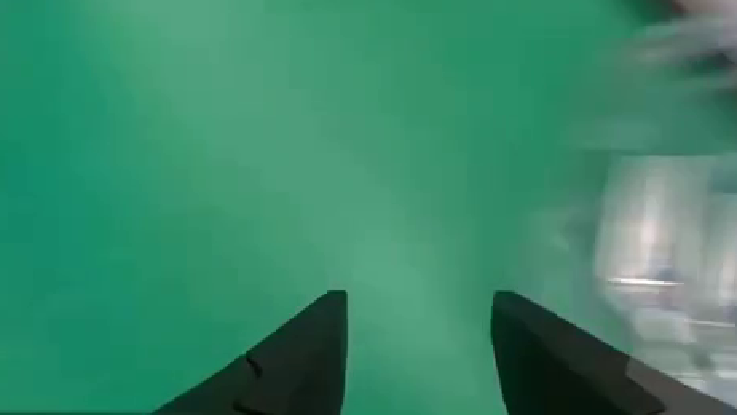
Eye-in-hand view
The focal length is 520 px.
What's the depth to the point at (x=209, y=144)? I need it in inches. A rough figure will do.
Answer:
10 in
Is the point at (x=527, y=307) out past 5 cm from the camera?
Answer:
Yes
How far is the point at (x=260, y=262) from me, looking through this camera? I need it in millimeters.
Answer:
237 mm
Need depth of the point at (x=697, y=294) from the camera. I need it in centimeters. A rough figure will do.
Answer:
23 cm
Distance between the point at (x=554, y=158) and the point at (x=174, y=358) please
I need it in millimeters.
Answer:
203 mm
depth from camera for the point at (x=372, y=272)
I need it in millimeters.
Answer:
236 mm
